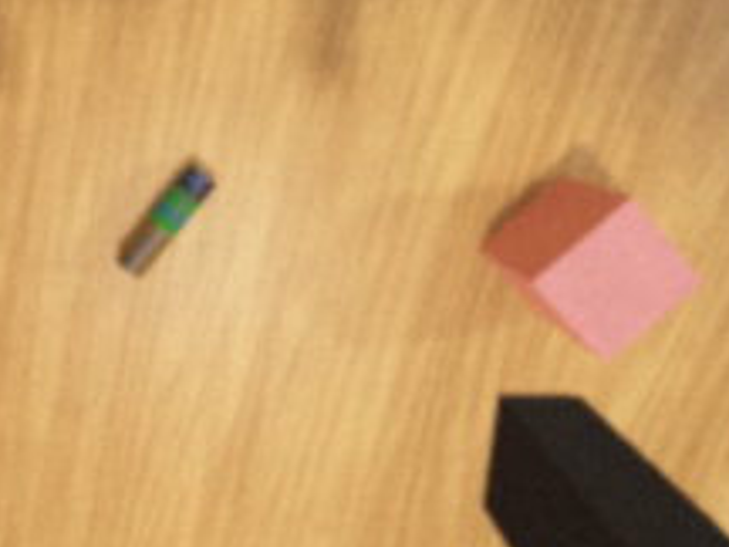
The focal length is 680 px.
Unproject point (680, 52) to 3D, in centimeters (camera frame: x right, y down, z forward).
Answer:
(11.8, -8.8, 30.8)

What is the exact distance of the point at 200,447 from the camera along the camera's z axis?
1.009ft

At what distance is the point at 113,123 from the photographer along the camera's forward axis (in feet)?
0.834

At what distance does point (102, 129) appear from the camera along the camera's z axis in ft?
0.833

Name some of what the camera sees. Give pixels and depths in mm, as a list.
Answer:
- battery (167, 221): 258 mm
- cube (592, 265): 275 mm

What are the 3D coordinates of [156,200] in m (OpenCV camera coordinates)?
(-0.085, -0.029, 0.269)

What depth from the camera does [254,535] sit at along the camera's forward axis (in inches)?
12.93

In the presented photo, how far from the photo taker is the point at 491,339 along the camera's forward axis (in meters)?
0.327

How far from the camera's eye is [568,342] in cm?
33.7

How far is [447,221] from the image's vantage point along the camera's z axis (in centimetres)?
30.5

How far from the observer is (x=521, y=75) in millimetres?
294
